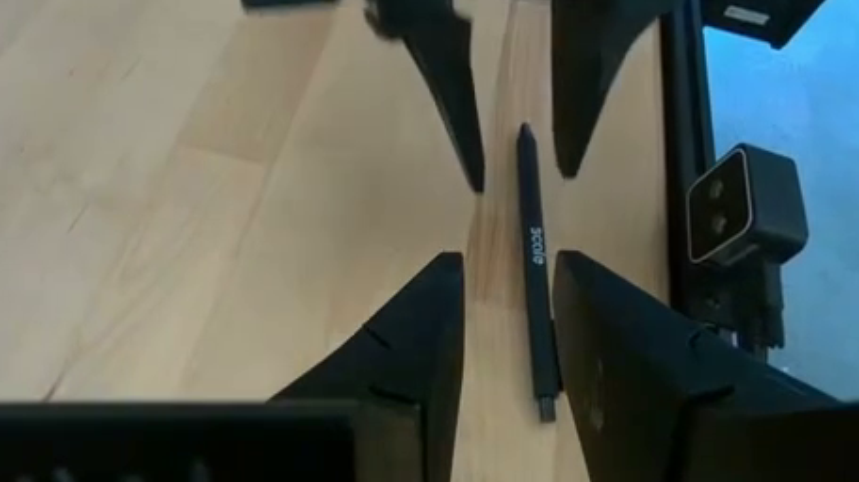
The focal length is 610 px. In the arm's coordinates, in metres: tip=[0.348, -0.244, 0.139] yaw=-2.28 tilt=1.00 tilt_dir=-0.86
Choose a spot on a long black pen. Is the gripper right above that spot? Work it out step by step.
Long black pen: pixel (539, 270)
Going straight down, the gripper lands at: (388, 464)
Error right in the picture: about 0.061 m
Error up in the picture: about 0.081 m
Picture right, in the arm's axes = (cos(yaw), sin(yaw)) = (cos(-2.28), sin(-2.28)) = (-0.651, -0.759)
Picture up, in the arm's axes = (-sin(yaw), cos(yaw)) = (0.759, -0.651)
Move = error right * picture right + error up * picture up = 0.061 * (-0.651, -0.759) + 0.081 * (0.759, -0.651) = (0.022, -0.099) m
Target = tip + move = (0.348, -0.244) + (0.022, -0.099) = (0.370, -0.343) m
Length of the move = sqrt(0.022^2 + (-0.099)^2) = 0.101 m
Lined up (within 0.02 m)? 0.101 >= 0.02, so no
